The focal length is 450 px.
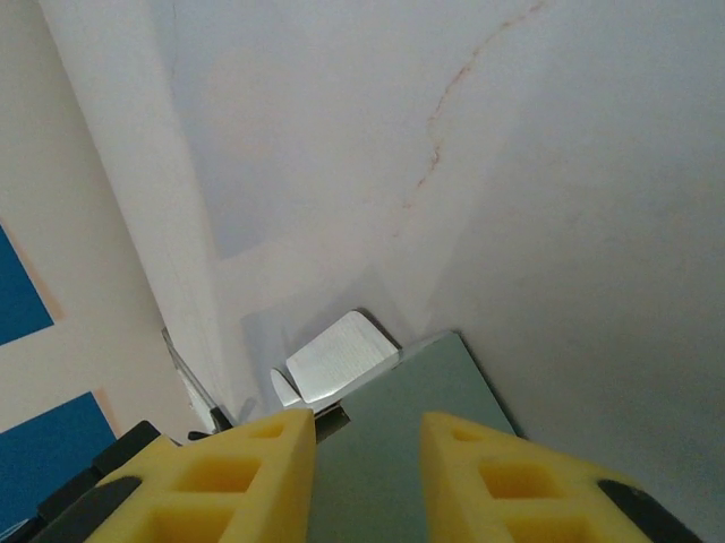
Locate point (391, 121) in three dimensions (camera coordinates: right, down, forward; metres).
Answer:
(0.008, -0.040, 0.117)

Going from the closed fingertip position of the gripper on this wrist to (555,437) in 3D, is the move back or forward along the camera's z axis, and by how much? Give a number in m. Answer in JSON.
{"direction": "forward", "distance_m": 0.020}

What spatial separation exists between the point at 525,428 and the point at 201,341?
0.42 m

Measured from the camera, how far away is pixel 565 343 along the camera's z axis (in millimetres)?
100

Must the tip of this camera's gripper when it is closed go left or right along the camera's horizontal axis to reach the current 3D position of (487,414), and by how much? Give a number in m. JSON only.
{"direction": "right", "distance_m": 0.033}

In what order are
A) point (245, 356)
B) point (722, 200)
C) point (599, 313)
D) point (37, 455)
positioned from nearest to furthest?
1. point (722, 200)
2. point (599, 313)
3. point (245, 356)
4. point (37, 455)

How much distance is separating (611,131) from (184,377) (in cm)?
72.8

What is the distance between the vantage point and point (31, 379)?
61.1cm

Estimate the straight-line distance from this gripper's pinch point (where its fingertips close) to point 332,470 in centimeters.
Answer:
1.5

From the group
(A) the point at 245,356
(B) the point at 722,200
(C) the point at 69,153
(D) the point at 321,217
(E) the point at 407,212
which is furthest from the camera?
(C) the point at 69,153

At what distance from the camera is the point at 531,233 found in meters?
0.10

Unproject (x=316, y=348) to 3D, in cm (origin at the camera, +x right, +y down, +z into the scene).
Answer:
(-2.1, 3.8, 21.8)

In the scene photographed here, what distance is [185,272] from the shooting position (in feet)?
1.32

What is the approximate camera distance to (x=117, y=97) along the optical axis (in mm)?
357

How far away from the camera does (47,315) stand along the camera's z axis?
600 mm

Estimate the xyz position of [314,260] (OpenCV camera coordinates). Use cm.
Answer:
(-1.9, -0.4, 18.4)

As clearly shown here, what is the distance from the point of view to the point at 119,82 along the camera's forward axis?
33.3cm

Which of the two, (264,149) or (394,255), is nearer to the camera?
(394,255)

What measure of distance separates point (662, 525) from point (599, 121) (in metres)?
0.06

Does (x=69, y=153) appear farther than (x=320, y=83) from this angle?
Yes

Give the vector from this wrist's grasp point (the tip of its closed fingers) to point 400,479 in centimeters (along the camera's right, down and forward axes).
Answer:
(0.8, 1.5, 1.0)

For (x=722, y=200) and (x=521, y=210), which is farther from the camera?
(x=521, y=210)

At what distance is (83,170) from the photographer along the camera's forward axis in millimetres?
574

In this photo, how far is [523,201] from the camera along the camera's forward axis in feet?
0.31

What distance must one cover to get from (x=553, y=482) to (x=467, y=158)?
0.225 feet

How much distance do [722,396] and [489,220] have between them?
55mm

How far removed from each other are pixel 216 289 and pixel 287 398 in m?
0.10
